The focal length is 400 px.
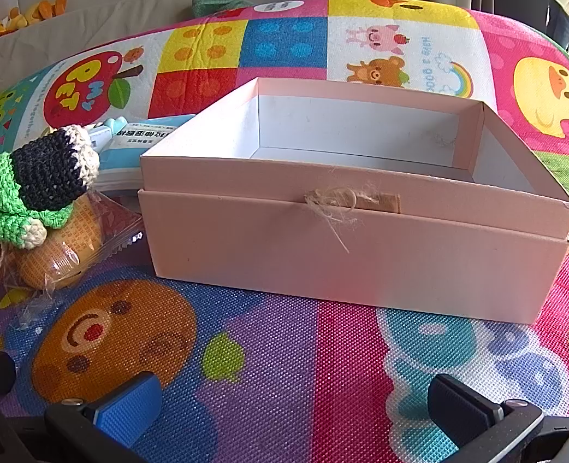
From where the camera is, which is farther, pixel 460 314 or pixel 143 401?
pixel 460 314

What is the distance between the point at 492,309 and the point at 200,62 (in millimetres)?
414

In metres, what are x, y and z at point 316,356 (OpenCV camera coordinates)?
(0.014, 0.052, 0.163)

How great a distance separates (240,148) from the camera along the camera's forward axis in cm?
31.1

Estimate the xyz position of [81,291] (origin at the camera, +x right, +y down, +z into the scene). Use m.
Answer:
(-0.111, 0.030, 0.201)

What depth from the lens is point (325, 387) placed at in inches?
5.89

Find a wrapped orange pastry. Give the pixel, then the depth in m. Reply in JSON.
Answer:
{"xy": [70, 246], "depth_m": 0.188}

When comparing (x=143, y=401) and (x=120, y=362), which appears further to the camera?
(x=120, y=362)

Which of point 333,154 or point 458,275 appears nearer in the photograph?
point 458,275

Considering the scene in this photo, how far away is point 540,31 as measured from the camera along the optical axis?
86.2cm

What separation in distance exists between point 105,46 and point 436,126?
461 millimetres

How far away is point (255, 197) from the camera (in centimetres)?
17.0

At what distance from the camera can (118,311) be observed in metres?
0.188

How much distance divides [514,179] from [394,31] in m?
0.314

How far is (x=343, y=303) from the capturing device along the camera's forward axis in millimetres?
191

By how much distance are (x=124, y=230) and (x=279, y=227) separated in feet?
0.364

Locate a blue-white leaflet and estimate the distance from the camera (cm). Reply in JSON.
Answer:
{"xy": [135, 142], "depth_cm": 27.8}

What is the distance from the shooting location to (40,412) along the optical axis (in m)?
0.133

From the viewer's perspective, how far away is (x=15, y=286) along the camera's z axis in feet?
0.659
